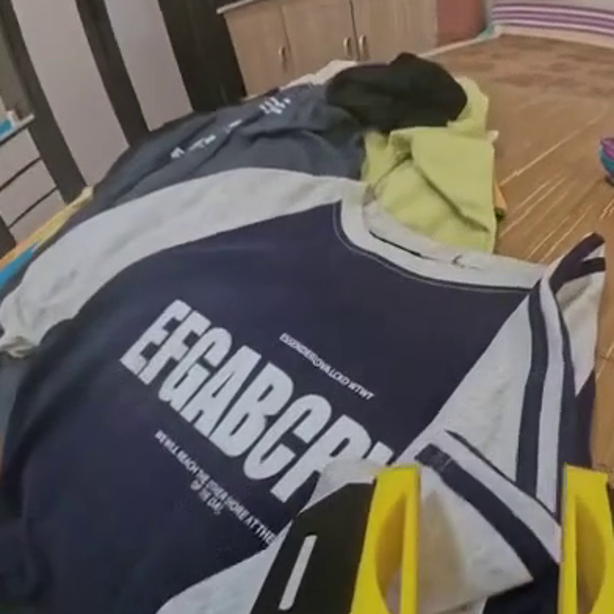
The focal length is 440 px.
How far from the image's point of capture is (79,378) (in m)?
0.34

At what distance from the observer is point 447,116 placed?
0.49m

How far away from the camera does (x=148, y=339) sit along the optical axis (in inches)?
13.54

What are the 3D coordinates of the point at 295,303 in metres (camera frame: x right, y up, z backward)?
(-0.009, 0.003, -0.333)

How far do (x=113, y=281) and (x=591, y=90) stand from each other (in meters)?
0.98

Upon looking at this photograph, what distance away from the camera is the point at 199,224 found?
43.7cm

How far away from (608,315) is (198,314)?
30.9 centimetres

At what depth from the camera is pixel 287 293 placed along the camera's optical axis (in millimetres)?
342

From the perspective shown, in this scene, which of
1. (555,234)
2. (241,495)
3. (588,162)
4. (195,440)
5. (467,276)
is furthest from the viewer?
(588,162)

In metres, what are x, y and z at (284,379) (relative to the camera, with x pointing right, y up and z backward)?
(-0.015, -0.045, -0.283)

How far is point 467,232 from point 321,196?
14.2 cm

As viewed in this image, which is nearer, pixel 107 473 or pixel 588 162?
pixel 107 473

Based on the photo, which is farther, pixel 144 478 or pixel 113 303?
pixel 113 303

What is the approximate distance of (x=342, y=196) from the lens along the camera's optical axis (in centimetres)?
43.8

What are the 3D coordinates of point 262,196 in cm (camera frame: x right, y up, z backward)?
(-4.6, 10.6, -44.5)

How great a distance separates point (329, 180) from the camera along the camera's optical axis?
0.45 m

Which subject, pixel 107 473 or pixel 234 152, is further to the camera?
pixel 234 152

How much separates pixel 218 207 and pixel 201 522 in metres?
0.30

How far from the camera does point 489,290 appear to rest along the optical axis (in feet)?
1.00

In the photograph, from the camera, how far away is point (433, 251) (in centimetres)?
36.3

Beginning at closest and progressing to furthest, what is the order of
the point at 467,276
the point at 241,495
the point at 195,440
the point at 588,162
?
1. the point at 241,495
2. the point at 195,440
3. the point at 467,276
4. the point at 588,162

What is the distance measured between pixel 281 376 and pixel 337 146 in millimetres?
287

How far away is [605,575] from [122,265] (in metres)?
0.44
